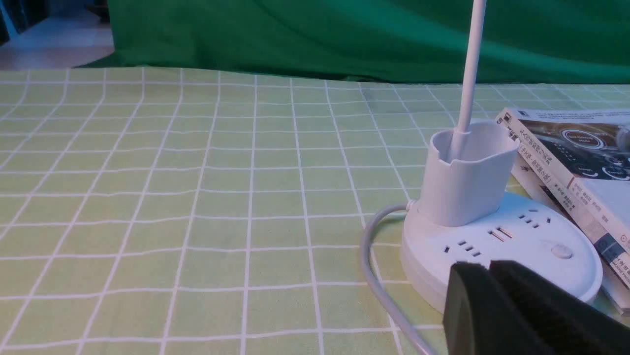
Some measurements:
> Find the distance between the point at (454,89) and the camera. Use a full sentence.
The distance between the camera and the point at (454,89) comes out to 60.7 cm.
> Find the distance between the point at (338,36) and the camera. Use a full sentence.
The distance between the camera and the point at (338,36) comes out to 59.9 cm.
> Find the distance between the point at (304,335) and the camera. Use a full sentence.
The distance between the camera and the point at (304,335) comes out to 28.2 cm.
> Find the distance between the point at (338,216) and the camera. Use a full sentence.
The distance between the camera and the point at (338,216) comes out to 38.1 cm.
> Find the distance between the point at (323,104) and the camera. Use a full sentence.
The distance between the camera and the point at (323,104) comes out to 56.4 cm.
> Find the distance between the point at (170,164) and the camera. Use a full sentence.
The distance between the camera and the point at (170,164) comes out to 44.4 cm.
